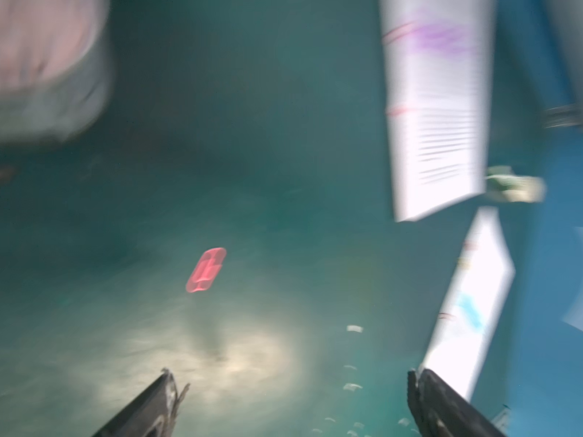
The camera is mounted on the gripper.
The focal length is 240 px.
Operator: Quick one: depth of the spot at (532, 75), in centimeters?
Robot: 49.0 centimeters
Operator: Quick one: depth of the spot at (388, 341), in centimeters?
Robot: 27.9 centimeters
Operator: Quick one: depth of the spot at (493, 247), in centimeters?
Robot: 44.4 centimeters
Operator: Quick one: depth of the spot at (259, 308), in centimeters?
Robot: 18.3 centimeters
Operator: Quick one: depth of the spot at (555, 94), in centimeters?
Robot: 52.5 centimeters
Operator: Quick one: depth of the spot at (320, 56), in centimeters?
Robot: 20.3 centimeters
